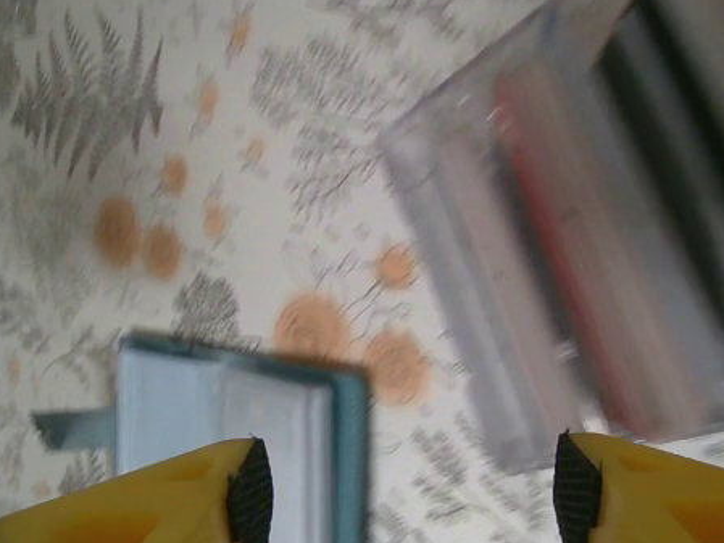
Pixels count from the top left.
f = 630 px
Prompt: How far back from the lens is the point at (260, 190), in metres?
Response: Approximately 0.282 metres.

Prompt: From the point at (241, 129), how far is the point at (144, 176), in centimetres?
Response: approx 7.5 centimetres

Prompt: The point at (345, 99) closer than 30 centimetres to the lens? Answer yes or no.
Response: yes

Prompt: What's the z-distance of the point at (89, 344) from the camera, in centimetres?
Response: I'd estimate 36.8 centimetres.

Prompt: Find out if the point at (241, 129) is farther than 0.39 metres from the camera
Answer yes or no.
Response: no

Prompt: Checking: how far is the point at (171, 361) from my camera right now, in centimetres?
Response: About 30.8 centimetres.

